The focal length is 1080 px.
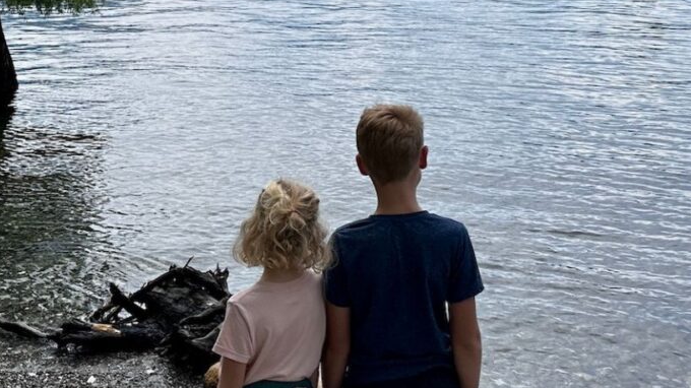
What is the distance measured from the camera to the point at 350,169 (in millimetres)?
19131

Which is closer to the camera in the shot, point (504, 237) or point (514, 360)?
point (514, 360)

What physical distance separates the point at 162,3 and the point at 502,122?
30354 mm

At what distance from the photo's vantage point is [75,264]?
1301cm

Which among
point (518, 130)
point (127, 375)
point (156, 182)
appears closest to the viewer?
point (127, 375)

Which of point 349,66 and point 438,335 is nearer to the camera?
point 438,335

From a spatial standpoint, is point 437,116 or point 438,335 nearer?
point 438,335

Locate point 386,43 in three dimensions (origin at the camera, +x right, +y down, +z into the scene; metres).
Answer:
(1.27, -4.91, 36.03)

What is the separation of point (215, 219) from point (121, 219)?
1.36m

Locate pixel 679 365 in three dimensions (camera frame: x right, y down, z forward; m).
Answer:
(3.09, 1.62, 10.64)

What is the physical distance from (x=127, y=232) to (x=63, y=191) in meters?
2.73

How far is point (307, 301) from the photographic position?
429 centimetres

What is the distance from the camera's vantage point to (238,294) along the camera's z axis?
425cm

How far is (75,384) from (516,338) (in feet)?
14.8

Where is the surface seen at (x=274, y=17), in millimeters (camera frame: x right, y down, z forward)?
(-2931, -7188, 44454)

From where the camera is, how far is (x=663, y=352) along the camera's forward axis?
10.9 meters

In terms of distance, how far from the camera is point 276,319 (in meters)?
4.21

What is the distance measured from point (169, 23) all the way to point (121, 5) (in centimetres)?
813

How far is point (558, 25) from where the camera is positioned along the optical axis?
40.1 m

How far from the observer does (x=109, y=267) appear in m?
13.0

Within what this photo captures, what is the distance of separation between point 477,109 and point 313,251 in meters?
20.9

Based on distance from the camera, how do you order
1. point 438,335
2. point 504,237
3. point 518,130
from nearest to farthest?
point 438,335
point 504,237
point 518,130

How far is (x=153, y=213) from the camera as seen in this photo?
51.3ft
